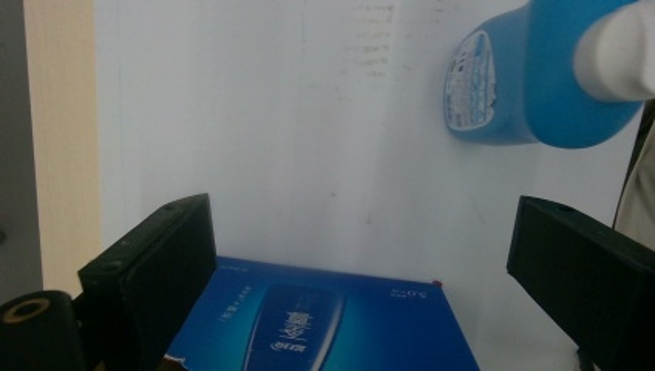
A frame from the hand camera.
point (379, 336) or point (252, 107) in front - Point (379, 336)
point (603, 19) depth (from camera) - 5 in
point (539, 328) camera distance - 13 in
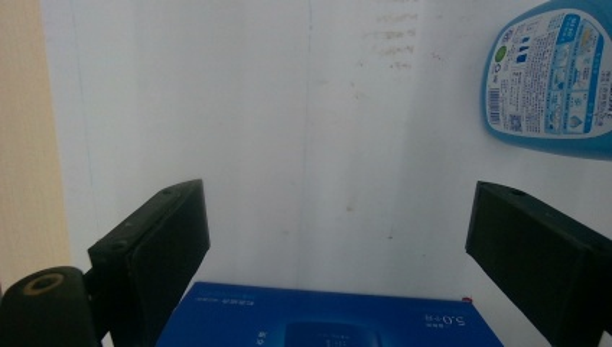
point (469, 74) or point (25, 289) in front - Point (25, 289)
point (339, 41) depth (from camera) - 10 in
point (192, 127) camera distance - 10 in
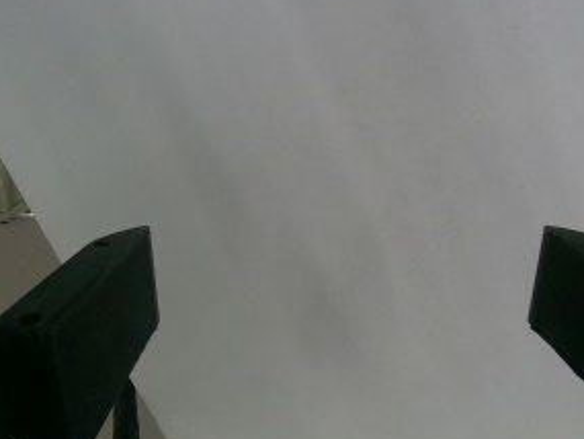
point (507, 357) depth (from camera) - 8 in
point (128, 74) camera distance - 7 in
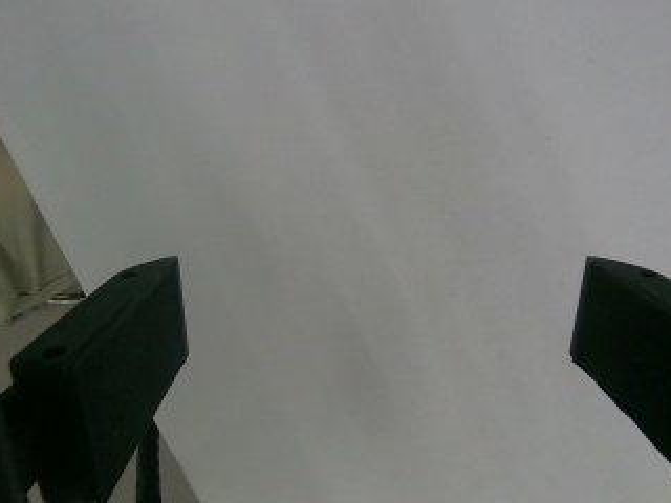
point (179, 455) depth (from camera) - 8 in
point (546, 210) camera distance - 8 in
